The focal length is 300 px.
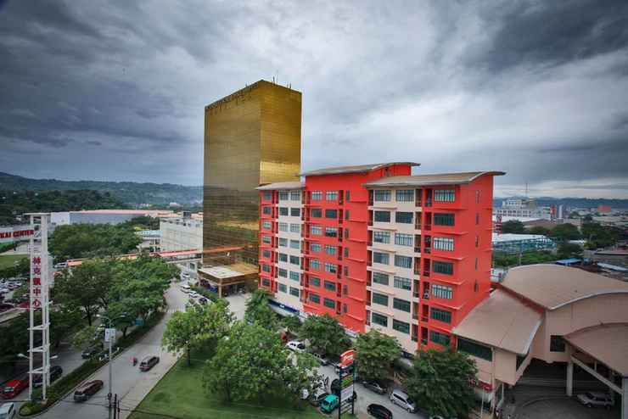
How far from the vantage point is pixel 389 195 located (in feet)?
94.1

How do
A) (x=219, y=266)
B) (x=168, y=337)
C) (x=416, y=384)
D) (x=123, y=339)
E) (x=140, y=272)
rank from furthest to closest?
1. (x=219, y=266)
2. (x=140, y=272)
3. (x=123, y=339)
4. (x=168, y=337)
5. (x=416, y=384)

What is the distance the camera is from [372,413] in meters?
22.1

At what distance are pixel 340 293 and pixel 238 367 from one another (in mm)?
14810

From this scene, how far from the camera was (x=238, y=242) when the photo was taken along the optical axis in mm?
51938

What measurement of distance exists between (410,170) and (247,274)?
3030 cm

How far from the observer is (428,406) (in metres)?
20.6

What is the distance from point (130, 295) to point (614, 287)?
48.9 m

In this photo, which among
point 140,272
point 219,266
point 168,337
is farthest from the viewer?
point 219,266

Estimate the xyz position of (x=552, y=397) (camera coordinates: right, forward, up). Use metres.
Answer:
(19.69, 24.64, -15.49)

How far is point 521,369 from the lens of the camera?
2258 cm

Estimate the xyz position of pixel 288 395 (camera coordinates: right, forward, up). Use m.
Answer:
(-1.85, 22.12, -13.79)

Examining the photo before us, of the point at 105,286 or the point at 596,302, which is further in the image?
the point at 105,286

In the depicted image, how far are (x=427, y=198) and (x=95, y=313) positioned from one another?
4062 cm

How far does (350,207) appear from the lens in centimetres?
3194

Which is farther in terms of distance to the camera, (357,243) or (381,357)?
(357,243)

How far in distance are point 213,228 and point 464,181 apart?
47867 mm

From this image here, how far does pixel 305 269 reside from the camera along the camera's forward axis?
122 ft

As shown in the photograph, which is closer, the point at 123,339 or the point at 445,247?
the point at 445,247

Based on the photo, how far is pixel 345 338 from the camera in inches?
1144

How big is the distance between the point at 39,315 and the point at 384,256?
32.3 meters

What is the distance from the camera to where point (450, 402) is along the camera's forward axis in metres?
20.6

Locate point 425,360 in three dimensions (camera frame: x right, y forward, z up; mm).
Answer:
(8183, 21922, -11045)
